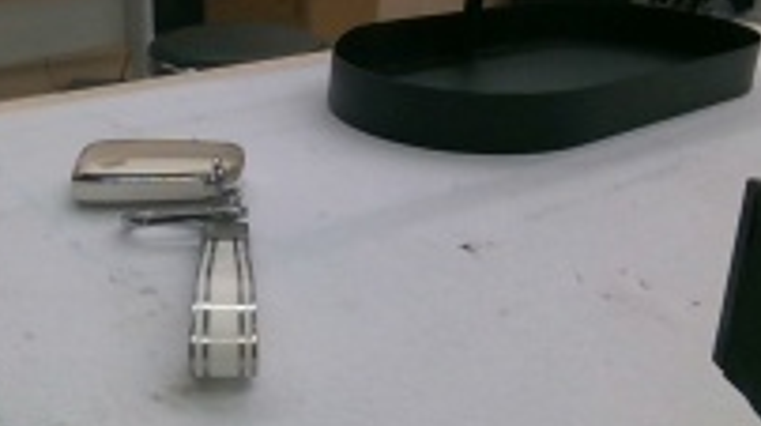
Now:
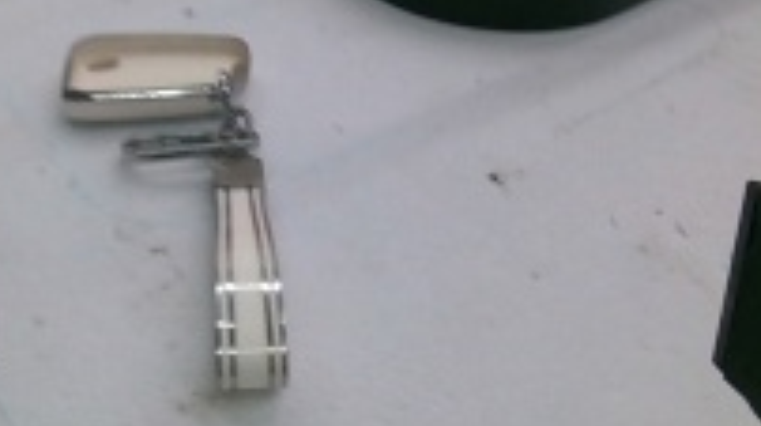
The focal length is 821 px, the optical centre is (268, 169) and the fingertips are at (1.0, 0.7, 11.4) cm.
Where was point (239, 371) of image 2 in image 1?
[211, 358]
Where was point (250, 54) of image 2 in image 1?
[244, 158]
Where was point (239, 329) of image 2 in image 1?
[212, 333]
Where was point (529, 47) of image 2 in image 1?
[502, 164]
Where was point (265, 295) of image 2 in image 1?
[240, 313]
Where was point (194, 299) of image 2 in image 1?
[176, 322]
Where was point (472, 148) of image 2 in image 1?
[447, 228]
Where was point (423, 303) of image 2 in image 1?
[394, 330]
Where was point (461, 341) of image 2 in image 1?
[429, 357]
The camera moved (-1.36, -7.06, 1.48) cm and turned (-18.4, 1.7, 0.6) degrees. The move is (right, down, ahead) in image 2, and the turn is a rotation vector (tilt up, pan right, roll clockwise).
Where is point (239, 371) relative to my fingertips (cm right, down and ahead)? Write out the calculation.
In image 1: (211, 358)
Lens distortion: small
Without the rotation = (211, 358) rotated by (18.4, -1.7, -0.6) degrees = (188, 92)
Shift in y = 92 − 371 = -279 px
Pixels from centre = 92 − 169 = -77 px
Depth = (focal length × move down − pixels from centre × move ahead) ÷ shift = (821 × (-7.06) − (-77) × 1.48) ÷ (-279) = (-5796.26 − (-113.96)) ÷ (-279) = -5682.3 ÷ (-279) = 20.4 cm
Right of the camera = (x − centre x) × depth ÷ focal length = (239 − 268) × 20.4 ÷ 821 = -0.7 cm
Down from the camera = (y − centre y) × depth ÷ focal length = (371 − 169) × 20.4 ÷ 821 = 5.0 cm
From the fingertips = (right, down, depth) − fingertips = (-0.7, 5.0, 20.4) − (1.0, 0.7, 11.4) = (-1.7, 4.3, 9.0) cm
Would the fingertips close on that exact spot? no
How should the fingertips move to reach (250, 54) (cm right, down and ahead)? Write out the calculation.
In image 1: (244, 158)
Lens distortion: small
Without the rotation = (244, 158) rotated by (18.4, -1.7, -0.6) degrees = (216, -116)
Shift in y = -116 − 54 = -170 px
Pixels from centre = -116 − 169 = -285 px
Depth = (focal length × move down − pixels from centre × move ahead) ÷ shift = (821 × (-7.06) − (-285) × 1.48) ÷ (-170) = (-5796.26 − (-421.8)) ÷ (-170) = -5374.46 ÷ (-170) = 31.6 cm
Right of the camera = (x − centre x) × depth ÷ focal length = (250 − 268) × 31.6 ÷ 821 = -0.7 cm
Down from the camera = (y − centre y) × depth ÷ focal length = (54 − 169) × 31.6 ÷ 821 = -4.4 cm
From the fingertips = (right, down, depth) − fingertips = (-0.7, -4.4, 31.6) − (1.0, 0.7, 11.4) = (-1.7, -5.1, 20.2) cm
Would the fingertips close on that exact spot? no
